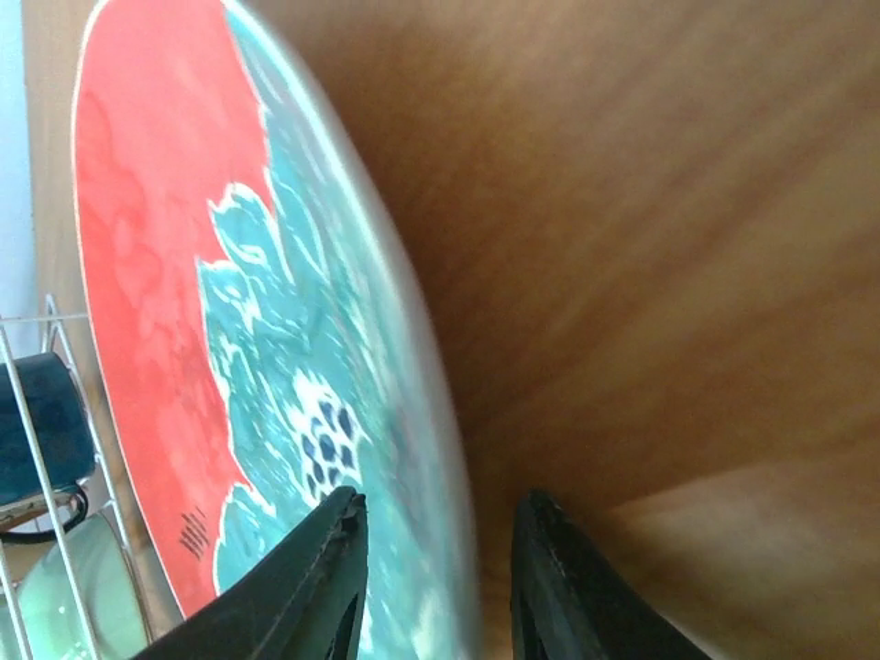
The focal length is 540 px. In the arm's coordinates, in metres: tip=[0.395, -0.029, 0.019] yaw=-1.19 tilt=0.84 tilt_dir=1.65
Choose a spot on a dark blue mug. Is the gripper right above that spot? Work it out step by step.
Dark blue mug: pixel (52, 398)
Spot straight below the gripper: (489, 487)
Error right in the picture ≈ -0.324 m
Error up in the picture ≈ -0.066 m, ignoring height (the point only appears above the landing spot because of the viewpoint)
Picture right, in the arm's axes = (cos(yaw), sin(yaw)) = (cos(-1.19), sin(-1.19)) = (0.372, -0.928)
Picture up, in the arm's axes = (-sin(yaw), cos(yaw)) = (0.928, 0.372)
Move = error right · picture right + error up · picture up = -0.324 · (0.372, -0.928) + (-0.066) · (0.928, 0.372) = (-0.182, 0.276) m
Target = tip + move = (0.395, -0.029) + (-0.182, 0.276) = (0.213, 0.247) m
Length of the move = √((-0.182)² + 0.276²) = 0.331 m
Lined up (within 0.02 m)? 0.331 ≥ 0.02, so no
